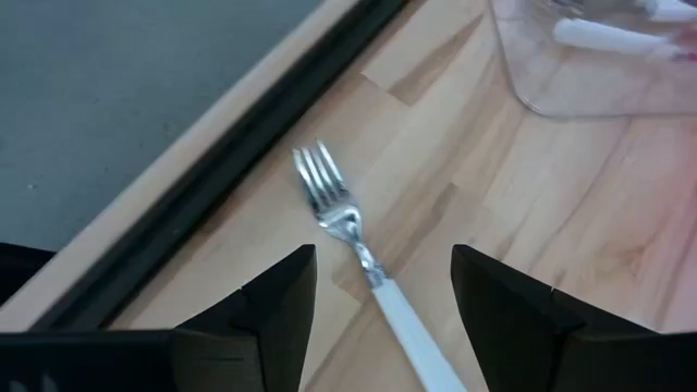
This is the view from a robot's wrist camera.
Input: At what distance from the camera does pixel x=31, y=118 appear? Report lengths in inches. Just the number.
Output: 36.8
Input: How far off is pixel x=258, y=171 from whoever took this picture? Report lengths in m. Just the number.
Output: 0.199
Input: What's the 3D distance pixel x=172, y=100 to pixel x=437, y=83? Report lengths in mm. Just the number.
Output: 974
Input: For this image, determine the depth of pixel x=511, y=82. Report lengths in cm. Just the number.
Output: 23.5
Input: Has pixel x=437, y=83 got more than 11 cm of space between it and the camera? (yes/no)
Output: Yes
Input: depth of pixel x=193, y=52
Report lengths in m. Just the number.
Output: 1.044
